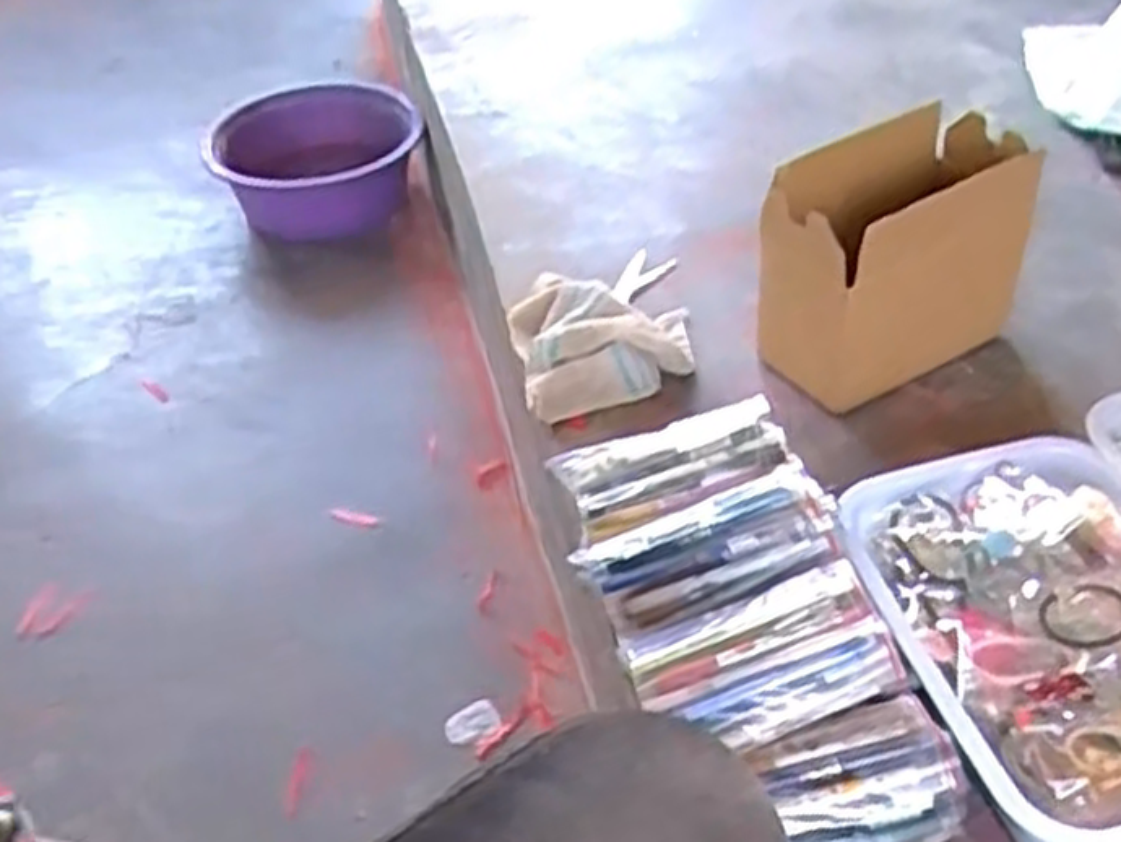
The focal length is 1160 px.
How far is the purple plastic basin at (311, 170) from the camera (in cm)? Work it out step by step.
Endpoints: (200, 142), (418, 141)
Real span ≈ 29.2 cm
Span in the image = sqrt((418 - 200)^2 + (142 - 141)^2) = 218 px
Depth = focal length * real span / span in the image = 1160 * 29.2 / 218 = 155.4 cm
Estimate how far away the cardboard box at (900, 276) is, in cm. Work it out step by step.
Endpoints: (894, 117), (894, 389)
Real span ≈ 22.0 cm
Span in the image = 389 - 117 = 272 px
Depth = focal length * real span / span in the image = 1160 * 22.0 / 272 = 93.8 cm
